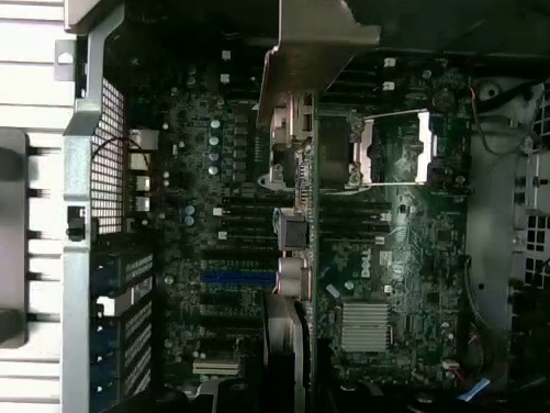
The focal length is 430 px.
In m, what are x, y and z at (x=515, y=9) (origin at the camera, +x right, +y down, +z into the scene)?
(0.168, -0.137, 0.312)

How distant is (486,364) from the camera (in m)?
0.401

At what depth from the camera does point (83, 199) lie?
0.787 feet

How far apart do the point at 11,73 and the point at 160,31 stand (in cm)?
16.5

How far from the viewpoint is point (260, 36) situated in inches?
15.01

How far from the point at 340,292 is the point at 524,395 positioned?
16.4cm

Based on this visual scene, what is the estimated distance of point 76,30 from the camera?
25.0cm

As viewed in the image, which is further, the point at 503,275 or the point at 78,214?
the point at 503,275

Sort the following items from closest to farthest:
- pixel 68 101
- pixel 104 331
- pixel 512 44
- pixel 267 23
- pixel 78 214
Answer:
1. pixel 78 214
2. pixel 104 331
3. pixel 267 23
4. pixel 512 44
5. pixel 68 101

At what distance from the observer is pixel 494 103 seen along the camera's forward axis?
42.3 centimetres

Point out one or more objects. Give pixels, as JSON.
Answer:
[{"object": "gpu", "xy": [294, 213]}]

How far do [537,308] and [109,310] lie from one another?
1.042ft

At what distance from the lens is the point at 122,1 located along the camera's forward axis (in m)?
0.257

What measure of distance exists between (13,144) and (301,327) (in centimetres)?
37.9

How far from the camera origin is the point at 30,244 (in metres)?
0.401

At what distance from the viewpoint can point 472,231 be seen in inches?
16.37

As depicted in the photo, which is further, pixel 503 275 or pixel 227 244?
pixel 503 275

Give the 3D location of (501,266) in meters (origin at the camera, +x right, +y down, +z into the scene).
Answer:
(0.219, 0.058, 0.421)
